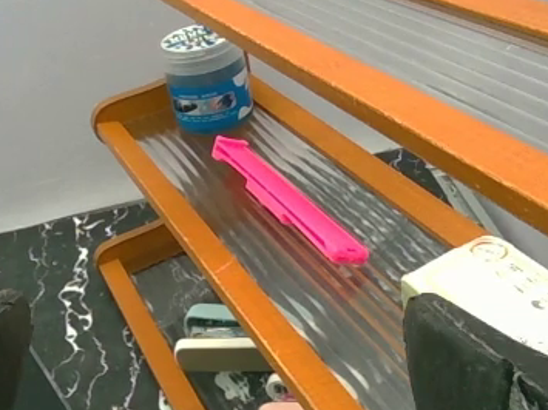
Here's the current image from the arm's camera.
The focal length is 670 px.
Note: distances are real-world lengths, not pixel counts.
The segment joining point (22, 156) and point (399, 108) has a length of 0.595 metres.
Comparing how far point (224, 161) and point (391, 390) are from the camera, the farther is point (224, 161).
Of point (400, 361) and point (93, 211), the one in front from the camera's view is point (400, 361).
